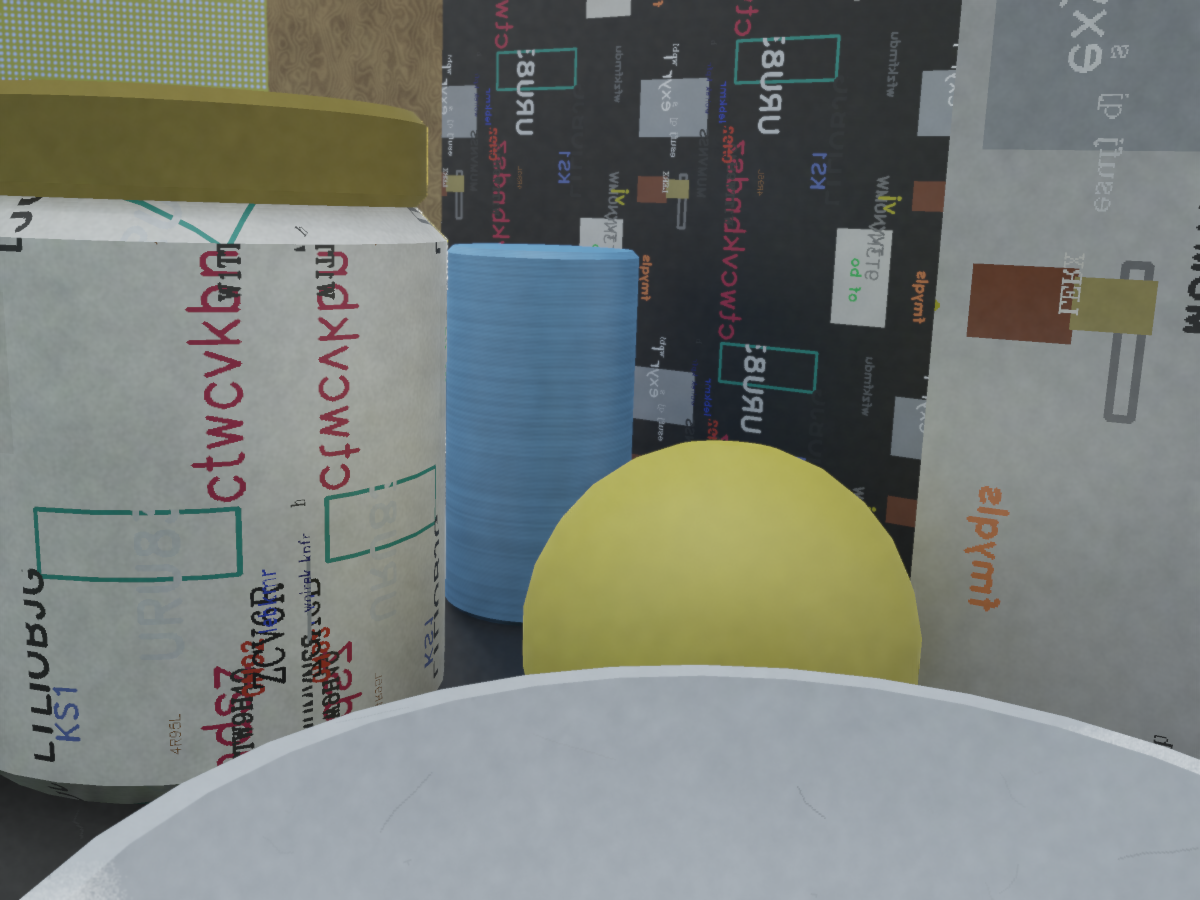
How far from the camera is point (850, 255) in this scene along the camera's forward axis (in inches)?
10.53

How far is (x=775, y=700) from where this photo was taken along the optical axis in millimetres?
126

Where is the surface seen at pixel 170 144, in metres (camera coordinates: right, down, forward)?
(-0.056, -0.040, 0.154)

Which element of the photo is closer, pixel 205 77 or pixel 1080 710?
pixel 1080 710

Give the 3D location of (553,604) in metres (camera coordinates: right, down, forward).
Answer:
(-0.006, 0.020, 0.156)

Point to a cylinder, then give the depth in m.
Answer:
(530,405), 0.242 m

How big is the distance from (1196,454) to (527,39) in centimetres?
20.8

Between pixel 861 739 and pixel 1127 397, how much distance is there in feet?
0.213

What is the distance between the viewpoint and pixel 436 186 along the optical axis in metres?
0.739

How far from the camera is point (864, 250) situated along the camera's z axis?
0.871 feet

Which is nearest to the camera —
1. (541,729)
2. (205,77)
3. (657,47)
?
(541,729)

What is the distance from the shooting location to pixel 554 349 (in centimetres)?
24.0

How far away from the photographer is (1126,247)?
6.04 inches

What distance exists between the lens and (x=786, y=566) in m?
0.146

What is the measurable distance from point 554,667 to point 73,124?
0.305 ft

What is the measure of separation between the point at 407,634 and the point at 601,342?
81mm

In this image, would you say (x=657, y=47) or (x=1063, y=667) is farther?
(x=657, y=47)

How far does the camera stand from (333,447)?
170 mm
